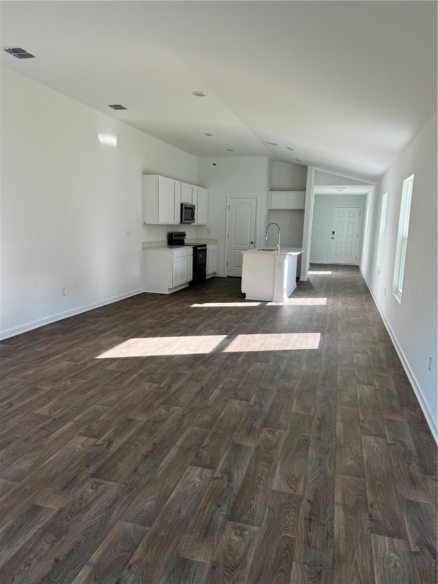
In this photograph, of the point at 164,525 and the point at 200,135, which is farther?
the point at 200,135

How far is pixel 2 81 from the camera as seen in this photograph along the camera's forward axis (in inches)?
163

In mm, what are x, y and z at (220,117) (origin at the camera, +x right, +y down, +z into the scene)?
(25, -2554, 5836)

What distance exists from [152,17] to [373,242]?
743cm

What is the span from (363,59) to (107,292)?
498 centimetres

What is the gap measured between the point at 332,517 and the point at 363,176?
8049 mm

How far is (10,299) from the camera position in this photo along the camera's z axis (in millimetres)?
4512

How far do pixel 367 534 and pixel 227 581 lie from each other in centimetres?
69

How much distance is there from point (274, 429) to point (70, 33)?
11.3 ft

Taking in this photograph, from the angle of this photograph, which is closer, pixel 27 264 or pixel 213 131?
pixel 27 264

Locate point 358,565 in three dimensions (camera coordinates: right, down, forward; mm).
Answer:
(575, 1124, 1638)

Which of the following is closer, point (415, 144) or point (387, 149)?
point (415, 144)

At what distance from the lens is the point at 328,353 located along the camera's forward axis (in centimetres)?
432

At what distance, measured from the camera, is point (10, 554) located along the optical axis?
1646 mm

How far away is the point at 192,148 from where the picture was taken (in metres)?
8.72

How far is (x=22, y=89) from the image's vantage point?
4.41m

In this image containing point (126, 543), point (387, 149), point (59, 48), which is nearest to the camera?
point (126, 543)

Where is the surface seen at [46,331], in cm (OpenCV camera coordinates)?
(-209, 47, 484)

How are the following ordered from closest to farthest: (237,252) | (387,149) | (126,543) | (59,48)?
(126,543), (59,48), (387,149), (237,252)

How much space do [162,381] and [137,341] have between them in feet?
4.01

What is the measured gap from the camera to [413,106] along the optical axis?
3.31 m

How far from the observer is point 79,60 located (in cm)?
384

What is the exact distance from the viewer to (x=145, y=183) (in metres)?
7.29
